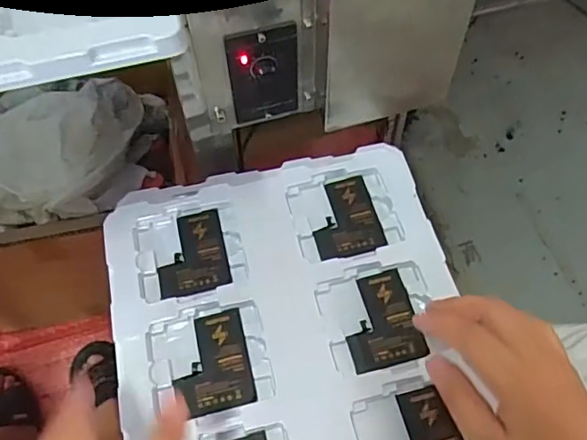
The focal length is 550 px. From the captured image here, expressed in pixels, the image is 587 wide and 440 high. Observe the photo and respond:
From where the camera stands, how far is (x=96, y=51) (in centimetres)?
30.6

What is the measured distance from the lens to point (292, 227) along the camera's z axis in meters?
0.483

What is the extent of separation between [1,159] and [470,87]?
1.047 m

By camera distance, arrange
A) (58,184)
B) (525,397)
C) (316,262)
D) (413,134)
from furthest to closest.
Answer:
(413,134) > (58,184) > (316,262) > (525,397)

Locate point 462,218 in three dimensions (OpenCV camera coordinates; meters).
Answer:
(0.352, -0.003, 1.140)

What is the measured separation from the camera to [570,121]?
126.9 cm

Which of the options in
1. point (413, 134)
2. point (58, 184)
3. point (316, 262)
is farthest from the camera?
point (413, 134)

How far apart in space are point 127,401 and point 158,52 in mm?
253

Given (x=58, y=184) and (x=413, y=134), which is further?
(x=413, y=134)

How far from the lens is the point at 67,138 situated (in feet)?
2.565

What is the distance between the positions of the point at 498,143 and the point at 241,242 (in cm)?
93.6

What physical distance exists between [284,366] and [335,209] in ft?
0.498

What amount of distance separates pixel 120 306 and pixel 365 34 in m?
0.373

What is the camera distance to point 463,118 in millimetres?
1269

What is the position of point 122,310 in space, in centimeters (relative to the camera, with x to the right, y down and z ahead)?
(-13.9, 7.3, 44.5)

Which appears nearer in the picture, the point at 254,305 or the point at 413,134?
the point at 254,305

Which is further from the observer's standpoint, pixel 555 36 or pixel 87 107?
pixel 555 36

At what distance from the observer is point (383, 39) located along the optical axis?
59.2 centimetres

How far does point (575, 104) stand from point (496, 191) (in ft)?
1.056

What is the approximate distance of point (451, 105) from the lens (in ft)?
4.247

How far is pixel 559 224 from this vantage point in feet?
3.702

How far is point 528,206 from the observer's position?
45.51 inches

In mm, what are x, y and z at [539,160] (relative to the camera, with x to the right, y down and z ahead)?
(549, -133, 1222)
